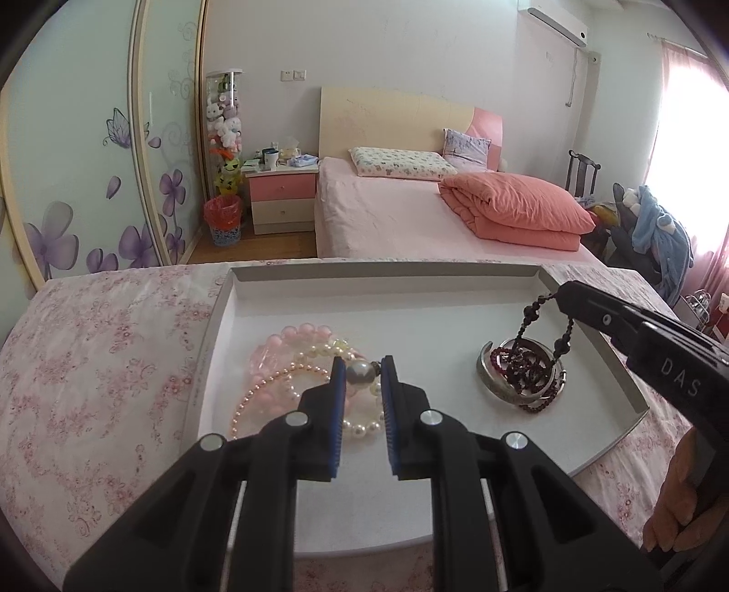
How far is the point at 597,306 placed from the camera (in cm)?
10.5

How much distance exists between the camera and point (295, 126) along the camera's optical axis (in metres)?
1.708

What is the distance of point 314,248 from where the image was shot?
68.26 inches

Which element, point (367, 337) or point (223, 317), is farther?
point (367, 337)

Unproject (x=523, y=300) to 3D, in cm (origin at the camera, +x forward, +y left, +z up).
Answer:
(27.4, -17.7, -0.4)

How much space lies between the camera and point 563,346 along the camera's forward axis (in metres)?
0.139

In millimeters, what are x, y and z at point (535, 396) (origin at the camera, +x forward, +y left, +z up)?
(166, -125, -72)

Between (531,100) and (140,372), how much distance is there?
117.57 inches

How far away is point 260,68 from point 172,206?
1137 millimetres

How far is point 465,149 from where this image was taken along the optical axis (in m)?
1.807

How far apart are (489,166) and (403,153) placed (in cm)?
83.0

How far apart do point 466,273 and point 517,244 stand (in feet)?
3.420

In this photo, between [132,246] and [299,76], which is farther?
[299,76]

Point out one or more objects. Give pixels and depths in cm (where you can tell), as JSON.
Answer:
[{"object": "dark bead strand", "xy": [529, 319]}, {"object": "nightstand", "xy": [280, 196], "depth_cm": 169.1}, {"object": "large grey pearl", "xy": [359, 375], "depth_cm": 12.6}, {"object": "white tray", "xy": [636, 412]}, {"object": "bed", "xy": [410, 214], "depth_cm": 120.1}]

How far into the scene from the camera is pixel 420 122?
5.800 feet

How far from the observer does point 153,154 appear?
0.989 metres

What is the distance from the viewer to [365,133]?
1767 mm

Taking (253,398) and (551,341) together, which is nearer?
(253,398)
